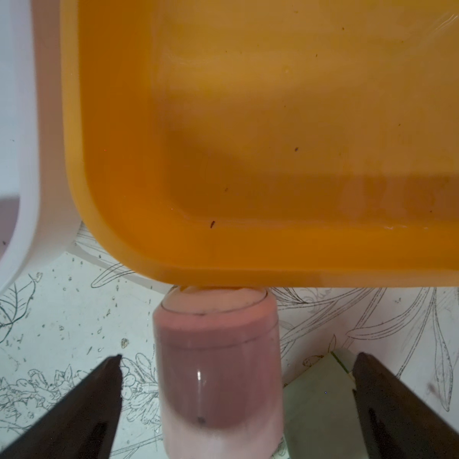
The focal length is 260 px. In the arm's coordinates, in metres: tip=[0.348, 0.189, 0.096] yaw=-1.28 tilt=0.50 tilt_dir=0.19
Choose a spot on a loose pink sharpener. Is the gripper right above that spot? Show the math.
Loose pink sharpener: at (219, 377)
Where the gripper would land: (240, 370)
Error right in the image ≈ -0.008 m
Error up in the image ≈ -0.002 m
Image right, in the arm's axes = (cos(yaw), sin(yaw)) = (cos(-1.28), sin(-1.28)) = (0.287, -0.958)
Image up, in the arm's axes = (-sin(yaw), cos(yaw)) = (0.958, 0.287)
Move = error right * image right + error up * image up = -0.008 * (0.287, -0.958) + (-0.002) * (0.958, 0.287) = (-0.004, 0.007) m
Goal = tip + move = (0.348, 0.189) + (-0.004, 0.007) = (0.344, 0.196) m
Length of the move = sqrt((-0.004)^2 + 0.007^2) = 0.008 m
Lined up (within 0.02 m)? 0.008 < 0.02, so yes
